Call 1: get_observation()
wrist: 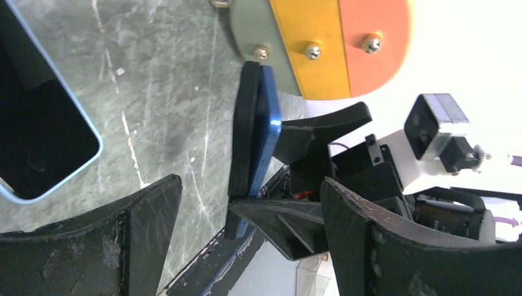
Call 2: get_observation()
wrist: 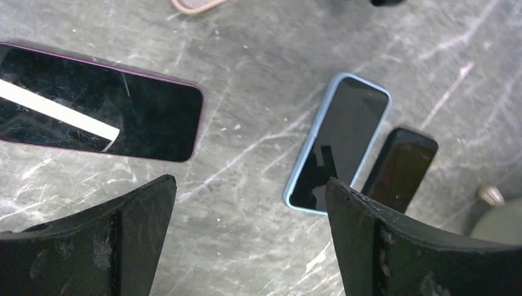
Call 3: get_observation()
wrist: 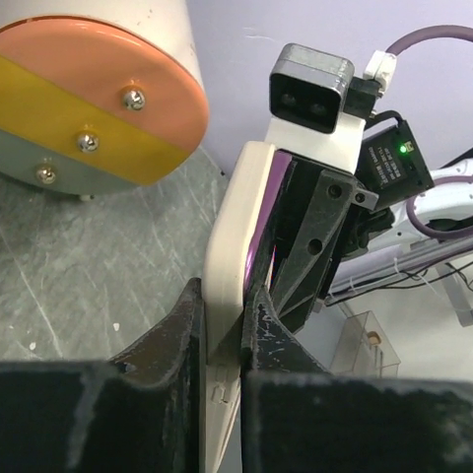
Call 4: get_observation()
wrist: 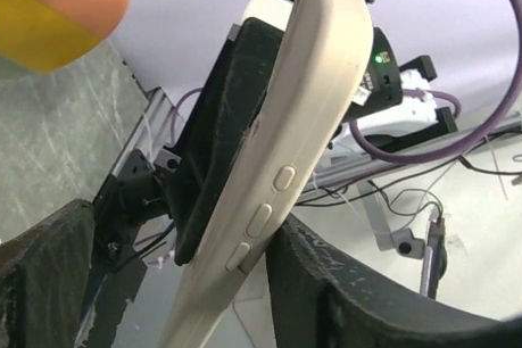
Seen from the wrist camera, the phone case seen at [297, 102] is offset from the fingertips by 27 mm to the right.
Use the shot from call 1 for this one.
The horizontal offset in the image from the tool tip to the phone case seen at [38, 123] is 154 mm to the left.
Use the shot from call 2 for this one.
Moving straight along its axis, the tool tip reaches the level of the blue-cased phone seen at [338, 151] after 97 mm.
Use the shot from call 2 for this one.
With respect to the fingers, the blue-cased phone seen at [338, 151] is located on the right.
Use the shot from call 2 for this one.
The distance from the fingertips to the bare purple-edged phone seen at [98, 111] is 143 mm.
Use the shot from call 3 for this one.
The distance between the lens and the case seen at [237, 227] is 132 mm.
